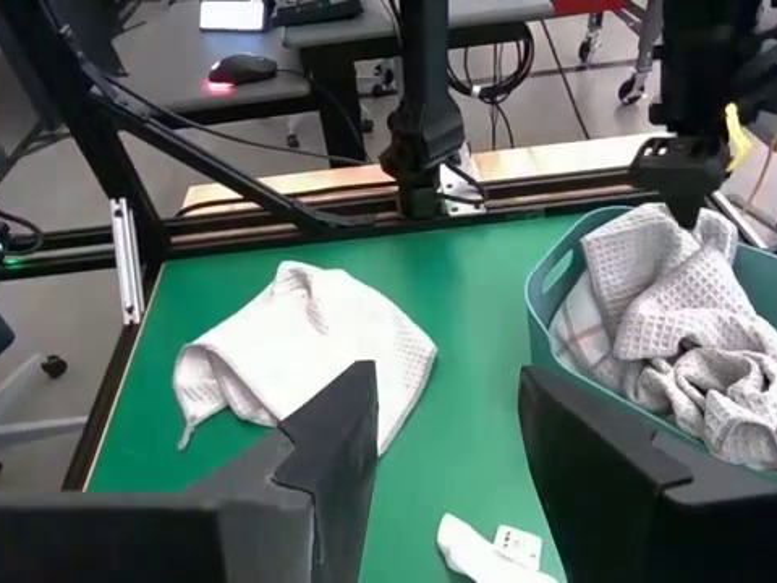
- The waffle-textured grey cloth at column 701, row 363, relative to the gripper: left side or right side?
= right
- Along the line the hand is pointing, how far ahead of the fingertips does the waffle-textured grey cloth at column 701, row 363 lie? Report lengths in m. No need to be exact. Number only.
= 0.26
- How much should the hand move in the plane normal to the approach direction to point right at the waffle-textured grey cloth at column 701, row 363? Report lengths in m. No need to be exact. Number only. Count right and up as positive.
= 0.22, -0.13
